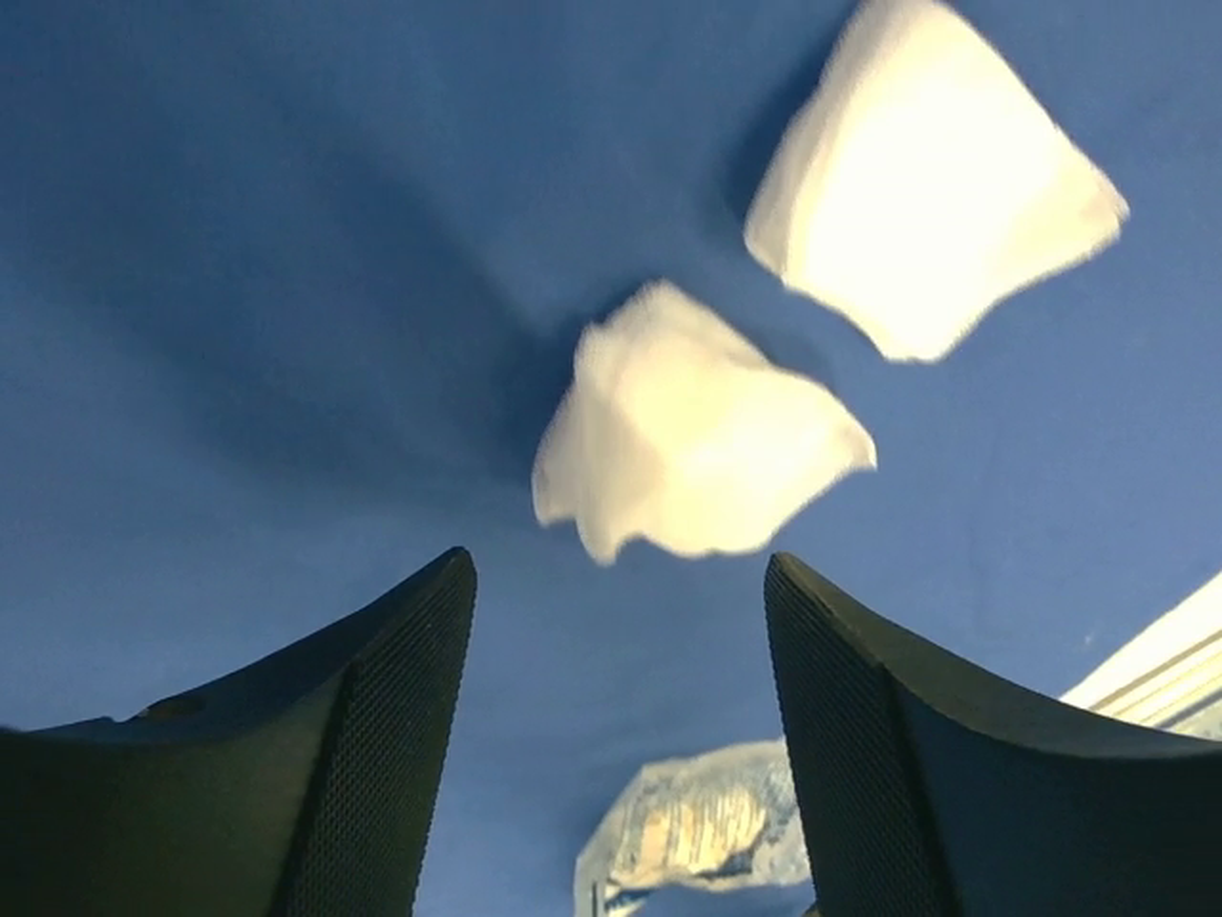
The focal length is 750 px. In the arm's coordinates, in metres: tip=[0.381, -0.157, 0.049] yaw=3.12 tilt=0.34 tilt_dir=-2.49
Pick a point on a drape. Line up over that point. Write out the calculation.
Drape: pixel (230, 287)
Going straight down, the gripper lands at: (601, 522)
Offset right in the picture ~ -0.059 m
Offset up in the picture ~ 0.056 m
Picture right, in the arm's axes = (cos(yaw), sin(yaw)) = (cos(3.12), sin(3.12)) = (-1.000, 0.022)
Picture up, in the arm's axes = (-sin(yaw), cos(yaw)) = (-0.022, -1.000)
Move = offset right * picture right + offset up * picture up = -0.059 * (-1.000, 0.022) + 0.056 * (-0.022, -1.000) = (0.058, -0.057) m
New position = tip + move = (0.381, -0.157) + (0.058, -0.057) = (0.439, -0.214) m
Distance to move = sqrt(0.058**2 + (-0.057)**2) = 0.081 m
Lined up to begin with (within 0.02 m)? 0.081 >= 0.02, so no
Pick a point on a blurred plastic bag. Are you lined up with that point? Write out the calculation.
Blurred plastic bag: pixel (697, 831)
Going straight down, the gripper lands at: (601, 522)
Offset right in the picture ~ 0.041 m
Offset up in the picture ~ -0.183 m
Picture right, in the arm's axes = (cos(yaw), sin(yaw)) = (cos(3.12), sin(3.12)) = (-1.000, 0.022)
Picture up, in the arm's axes = (-sin(yaw), cos(yaw)) = (-0.022, -1.000)
Move = offset right * picture right + offset up * picture up = 0.041 * (-1.000, 0.022) + (-0.183) * (-0.022, -1.000) = (-0.037, 0.184) m
New position = tip + move = (0.381, -0.157) + (-0.037, 0.184) = (0.344, 0.027) m
Distance to move = sqrt((-0.037)**2 + 0.184**2) = 0.188 m
Lined up (within 0.02 m)? 0.188 >= 0.02, so no
